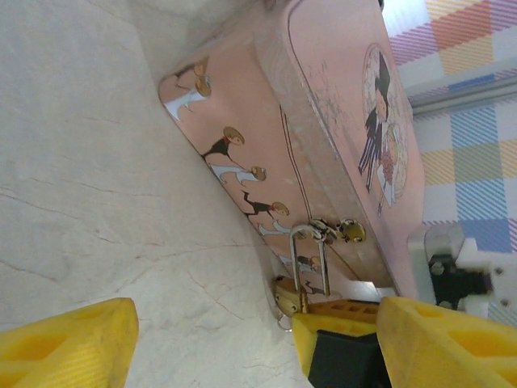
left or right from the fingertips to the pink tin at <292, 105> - right
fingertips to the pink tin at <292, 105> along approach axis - 3 inches
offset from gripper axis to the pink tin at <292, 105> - 1 inch to the right, 2 inches up
